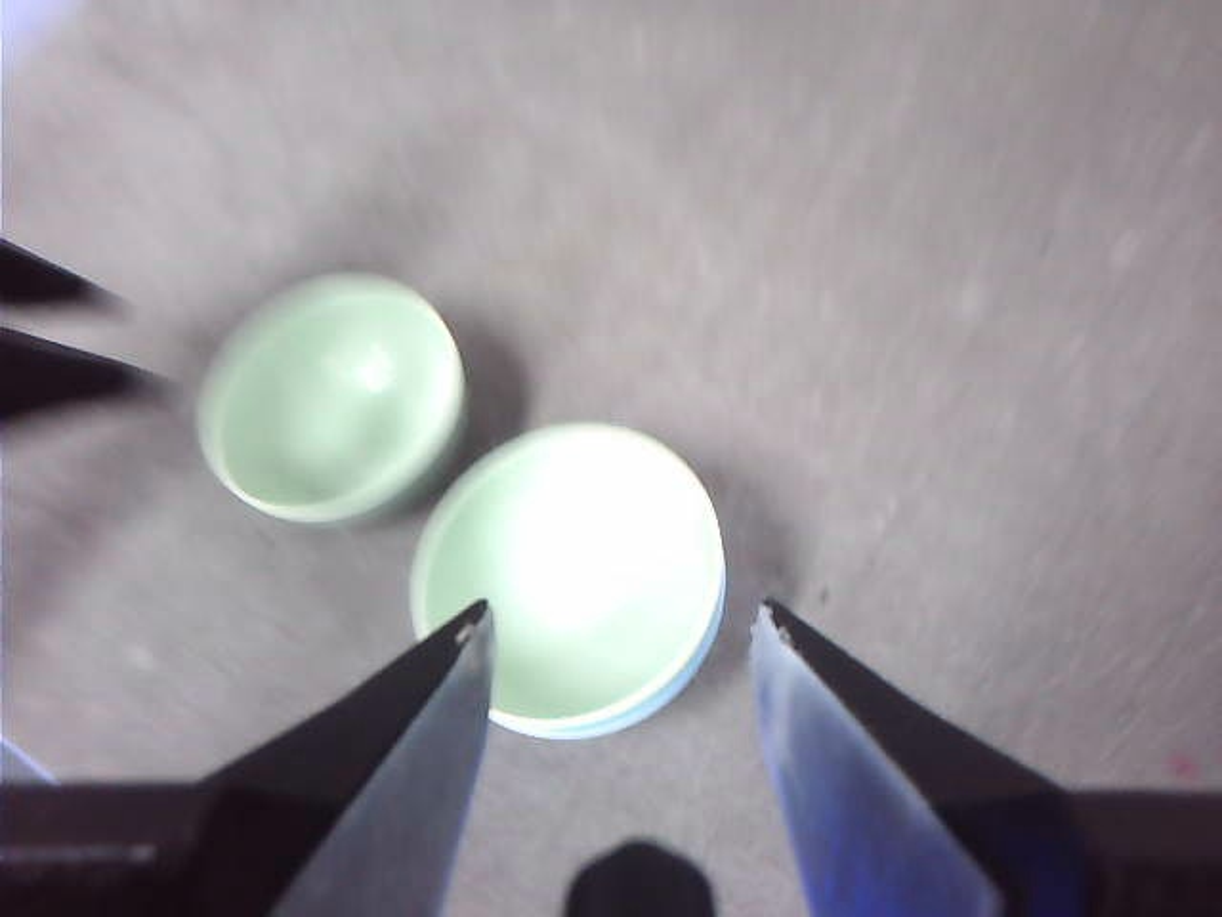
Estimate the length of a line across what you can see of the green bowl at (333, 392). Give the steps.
Actual size ≈ 13.4 cm
Opposite edges: (241, 496), (430, 307)
Size in the image = √((430 − 241)² + (496 − 307)²) = 267 px
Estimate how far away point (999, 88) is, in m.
0.527
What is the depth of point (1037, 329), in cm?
45.1
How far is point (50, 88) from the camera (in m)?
0.678
